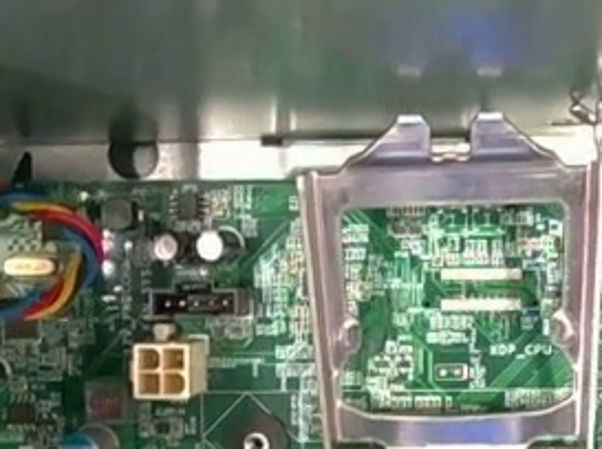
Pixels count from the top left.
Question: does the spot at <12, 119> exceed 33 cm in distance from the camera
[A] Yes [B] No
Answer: B

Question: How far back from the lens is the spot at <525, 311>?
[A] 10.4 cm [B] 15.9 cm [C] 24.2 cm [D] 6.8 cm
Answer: B

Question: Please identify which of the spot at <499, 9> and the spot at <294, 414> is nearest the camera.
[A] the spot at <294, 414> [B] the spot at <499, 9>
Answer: B

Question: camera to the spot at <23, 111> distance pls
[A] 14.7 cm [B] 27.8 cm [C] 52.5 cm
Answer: A

